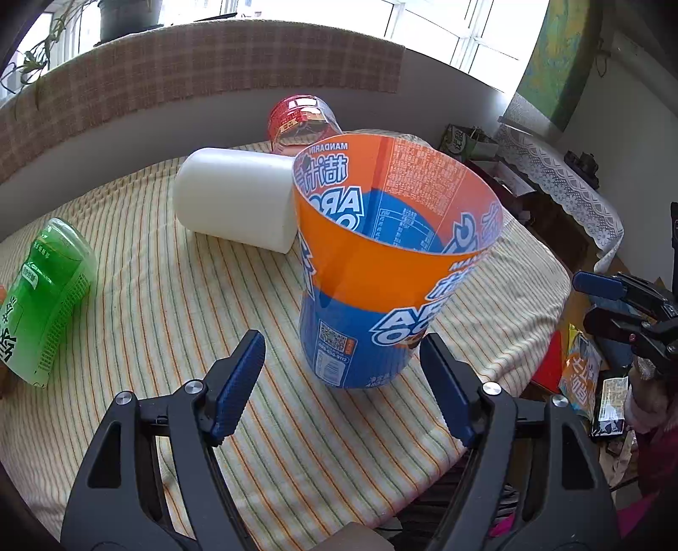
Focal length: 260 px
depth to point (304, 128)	223 mm
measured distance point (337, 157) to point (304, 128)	153 mm
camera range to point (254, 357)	98 mm
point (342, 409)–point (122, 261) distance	209 mm
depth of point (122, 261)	165 mm
